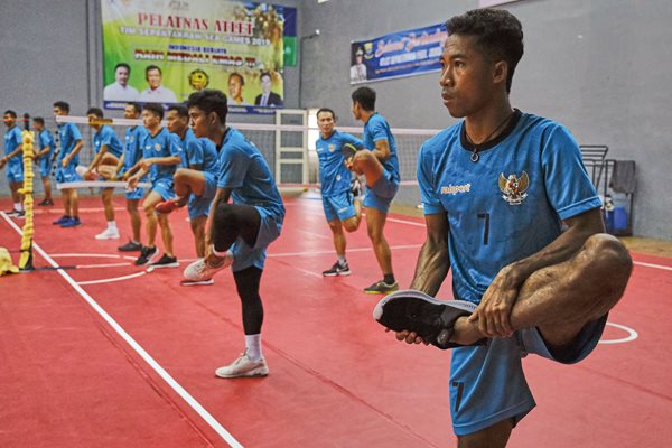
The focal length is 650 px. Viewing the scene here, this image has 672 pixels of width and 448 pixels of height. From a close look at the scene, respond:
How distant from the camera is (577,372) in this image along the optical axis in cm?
443

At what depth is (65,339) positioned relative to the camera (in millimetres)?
5082

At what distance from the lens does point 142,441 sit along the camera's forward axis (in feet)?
10.9

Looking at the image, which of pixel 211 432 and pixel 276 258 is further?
pixel 276 258

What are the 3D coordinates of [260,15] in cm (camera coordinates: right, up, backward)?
(-238, 656, -2047)

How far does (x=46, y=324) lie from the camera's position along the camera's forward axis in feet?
18.1

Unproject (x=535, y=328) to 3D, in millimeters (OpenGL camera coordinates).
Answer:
(598, -313, -1947)

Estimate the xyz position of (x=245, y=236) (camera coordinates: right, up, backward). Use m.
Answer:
(-0.57, -0.08, -4.09)

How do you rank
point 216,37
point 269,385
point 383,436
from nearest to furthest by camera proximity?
point 383,436 < point 269,385 < point 216,37

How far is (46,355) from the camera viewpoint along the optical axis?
471cm

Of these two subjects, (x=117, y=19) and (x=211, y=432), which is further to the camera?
(x=117, y=19)

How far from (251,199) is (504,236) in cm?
261

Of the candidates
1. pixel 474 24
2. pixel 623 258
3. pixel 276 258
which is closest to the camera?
pixel 623 258

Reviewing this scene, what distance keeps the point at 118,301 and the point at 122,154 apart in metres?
4.54

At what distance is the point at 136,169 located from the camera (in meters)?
8.65

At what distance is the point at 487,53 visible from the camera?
1971mm

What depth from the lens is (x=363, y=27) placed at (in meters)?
18.2

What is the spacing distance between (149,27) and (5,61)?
12.9 feet

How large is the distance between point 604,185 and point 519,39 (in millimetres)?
10262

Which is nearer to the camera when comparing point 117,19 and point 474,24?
point 474,24

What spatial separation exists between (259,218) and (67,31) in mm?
16391

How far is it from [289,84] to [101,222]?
10.3 m

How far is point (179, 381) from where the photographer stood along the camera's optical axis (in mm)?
4215
